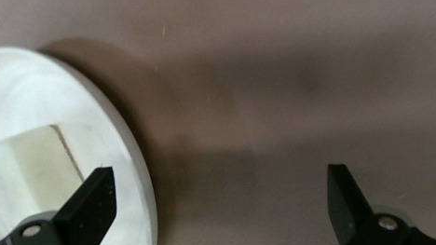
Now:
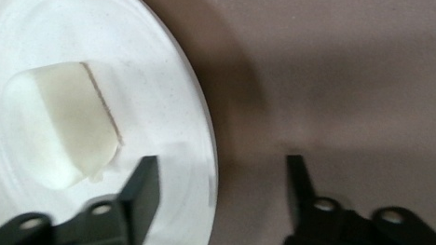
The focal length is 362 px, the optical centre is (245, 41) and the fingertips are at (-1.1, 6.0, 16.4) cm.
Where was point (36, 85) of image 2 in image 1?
[13, 151]
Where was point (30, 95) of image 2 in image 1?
[8, 160]
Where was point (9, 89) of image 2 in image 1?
out of view
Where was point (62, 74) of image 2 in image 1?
[35, 139]
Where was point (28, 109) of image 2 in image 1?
[7, 172]
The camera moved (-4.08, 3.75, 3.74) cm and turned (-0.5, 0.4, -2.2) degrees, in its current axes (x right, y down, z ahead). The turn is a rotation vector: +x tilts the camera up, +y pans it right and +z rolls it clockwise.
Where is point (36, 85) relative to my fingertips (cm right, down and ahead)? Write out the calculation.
Same point in image 1: (13, 151)
Lens distortion: small
With the camera's turn undone = (13, 151) rotated by (0.5, -0.4, 2.2) degrees = (6, 139)
Parallax in y = 139 − 85 = 54 px
Pixels from centre = 139 − 41 = 98 px
Depth = (focal length × move down − pixels from centre × move ahead) / parallax = (362 × 3.75 − 98 × 3.74) / 54 = (1357.5 − 366.52) / 54 = 990.98 / 54 = 18.4 cm
Right of the camera = (x − centre x) × depth / focal length = (36 − 245) × 18.4 / 362 = -10.6 cm
Down from the camera = (y − centre y) × depth / focal length = (85 − 41) × 18.4 / 362 = 2.2 cm
From the fingertips = (right, down, depth) − fingertips = (-10.6, 2.2, 18.4) − (-1.1, 6.0, 16.4) = (-9.5, -3.8, 2.0) cm
Between the fingers? no
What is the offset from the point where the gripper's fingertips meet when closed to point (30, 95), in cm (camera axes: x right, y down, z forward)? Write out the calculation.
Same point in image 1: (8, 160)
Lens distortion: small
With the camera's turn undone = (8, 160) rotated by (0.5, -0.4, 2.2) degrees = (1, 148)
Parallax in y = 148 − 95 = 53 px
Pixels from centre = 148 − 41 = 107 px
Depth = (focal length × move down − pixels from centre × move ahead) / parallax = (362 × 3.75 − 107 × 3.74) / 53 = (1357.5 − 400.18) / 53 = 957.32 / 53 = 18.1 cm
Right of the camera = (x − centre x) × depth / focal length = (30 − 245) × 18.1 / 362 = -10.8 cm
Down from the camera = (y − centre y) × depth / focal length = (95 − 41) × 18.1 / 362 = 2.7 cm
From the fingertips = (right, down, depth) − fingertips = (-10.8, 2.7, 18.1) − (-1.1, 6.0, 16.4) = (-9.7, -3.3, 1.7) cm
Between the fingers? no
